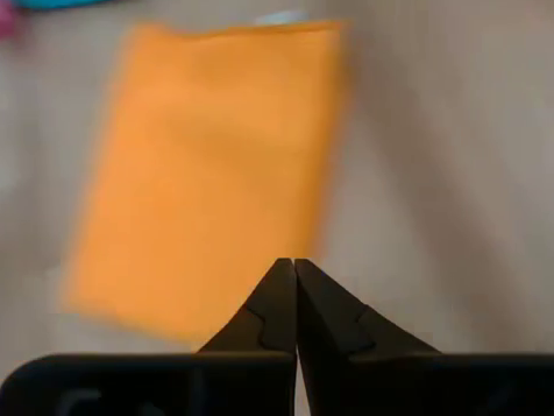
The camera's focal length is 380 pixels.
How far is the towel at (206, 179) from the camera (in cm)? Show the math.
Actual size ≈ 20.0 cm
Edge pixels: (177, 338), (234, 28)
Apparent size = √((234 - 177)² + (338 - 28)²) = 315 px
Distance = focal length · actual size / apparent size = 380 · 20.0 / 315 = 24.1 cm
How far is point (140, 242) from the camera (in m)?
0.238
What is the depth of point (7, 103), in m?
0.320
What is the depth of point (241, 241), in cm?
21.7
